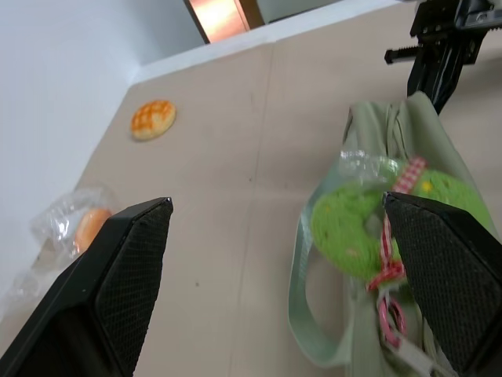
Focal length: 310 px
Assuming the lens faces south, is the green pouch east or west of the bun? west
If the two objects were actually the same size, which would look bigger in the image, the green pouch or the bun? the green pouch
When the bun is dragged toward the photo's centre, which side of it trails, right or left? left
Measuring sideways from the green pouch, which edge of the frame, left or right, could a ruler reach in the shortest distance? right
